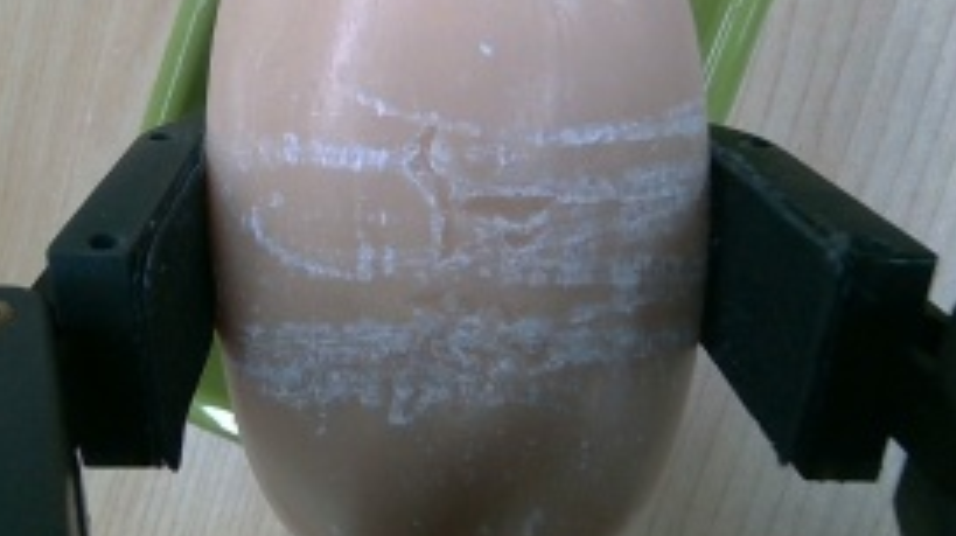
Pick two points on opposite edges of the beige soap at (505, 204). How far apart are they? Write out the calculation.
Real size ≈ 4.9 cm
Endpoints: (211, 204), (705, 204)
Size in the image = 705 - 211 = 494 px
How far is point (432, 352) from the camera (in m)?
0.07
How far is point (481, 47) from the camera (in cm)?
6.5
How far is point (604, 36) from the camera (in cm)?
6.8
